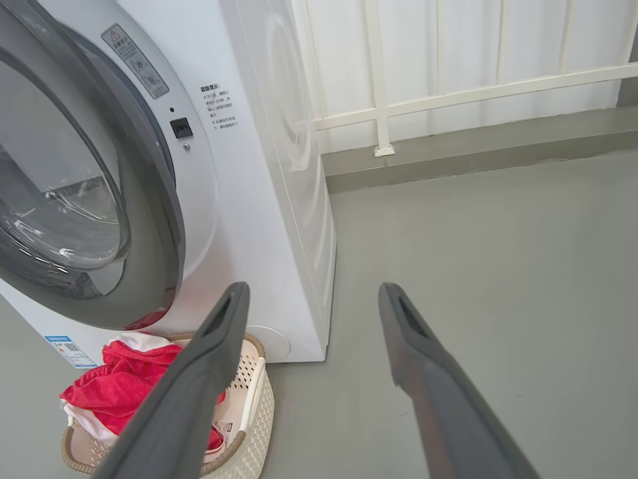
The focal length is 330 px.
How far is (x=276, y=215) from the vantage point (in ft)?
1.436

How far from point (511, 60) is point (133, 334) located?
143.7 centimetres

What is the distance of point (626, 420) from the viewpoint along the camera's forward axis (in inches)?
17.24

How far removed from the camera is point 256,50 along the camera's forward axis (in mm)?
395

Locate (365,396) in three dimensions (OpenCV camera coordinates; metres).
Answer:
(0.078, 0.263, 0.547)

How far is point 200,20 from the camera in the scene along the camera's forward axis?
0.319 meters

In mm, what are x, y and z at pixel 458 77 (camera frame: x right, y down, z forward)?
(516, -597, 1213)

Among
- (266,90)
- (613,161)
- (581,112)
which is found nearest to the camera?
(266,90)

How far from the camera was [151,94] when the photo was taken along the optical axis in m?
0.377

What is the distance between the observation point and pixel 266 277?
49.9cm

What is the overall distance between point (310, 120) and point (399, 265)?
40.7 centimetres

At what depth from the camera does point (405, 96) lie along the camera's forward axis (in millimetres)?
1247

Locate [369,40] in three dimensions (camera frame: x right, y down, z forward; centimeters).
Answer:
(17.0, -67.4, 109.9)

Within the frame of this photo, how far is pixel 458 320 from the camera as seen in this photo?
640 millimetres

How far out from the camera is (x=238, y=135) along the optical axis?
38.1 cm

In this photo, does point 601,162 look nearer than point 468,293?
No

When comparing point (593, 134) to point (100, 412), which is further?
point (593, 134)

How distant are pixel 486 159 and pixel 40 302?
4.301 ft

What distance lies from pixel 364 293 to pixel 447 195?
50.5 cm

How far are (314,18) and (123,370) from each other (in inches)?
46.54

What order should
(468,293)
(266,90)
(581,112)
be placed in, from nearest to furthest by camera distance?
1. (266,90)
2. (468,293)
3. (581,112)

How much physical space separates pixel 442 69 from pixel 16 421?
5.237 ft

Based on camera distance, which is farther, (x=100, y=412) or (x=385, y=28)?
(x=385, y=28)
